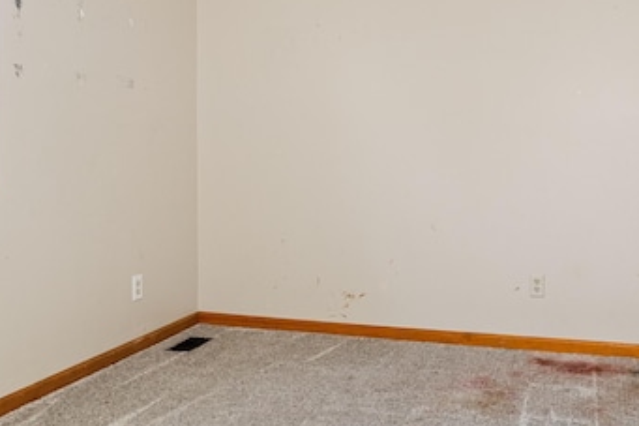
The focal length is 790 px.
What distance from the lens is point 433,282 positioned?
4.07 metres

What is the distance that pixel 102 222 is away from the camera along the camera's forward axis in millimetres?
3643

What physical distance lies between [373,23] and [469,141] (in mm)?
789

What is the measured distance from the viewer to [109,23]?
360cm

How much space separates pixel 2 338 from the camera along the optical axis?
3.09m

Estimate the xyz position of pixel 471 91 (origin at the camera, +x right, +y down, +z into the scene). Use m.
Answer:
(0.76, -0.61, 3.90)

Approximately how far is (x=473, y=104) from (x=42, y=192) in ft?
6.75

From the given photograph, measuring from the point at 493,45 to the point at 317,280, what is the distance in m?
1.53

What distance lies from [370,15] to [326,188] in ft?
3.07

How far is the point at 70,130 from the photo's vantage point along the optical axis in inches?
134

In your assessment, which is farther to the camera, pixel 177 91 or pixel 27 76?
pixel 177 91

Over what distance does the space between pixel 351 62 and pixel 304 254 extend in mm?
1053

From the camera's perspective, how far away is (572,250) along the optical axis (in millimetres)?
3831

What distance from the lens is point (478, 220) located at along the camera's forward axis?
3960 mm

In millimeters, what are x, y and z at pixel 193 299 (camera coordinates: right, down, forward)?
(-696, 474, 4472)

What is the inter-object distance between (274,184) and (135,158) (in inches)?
31.3

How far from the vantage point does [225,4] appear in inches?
170

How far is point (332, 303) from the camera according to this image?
4267 millimetres

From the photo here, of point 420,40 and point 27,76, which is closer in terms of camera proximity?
point 27,76

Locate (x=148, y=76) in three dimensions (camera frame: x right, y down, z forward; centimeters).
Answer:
(-85, -69, 394)

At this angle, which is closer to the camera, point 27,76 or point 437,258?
point 27,76
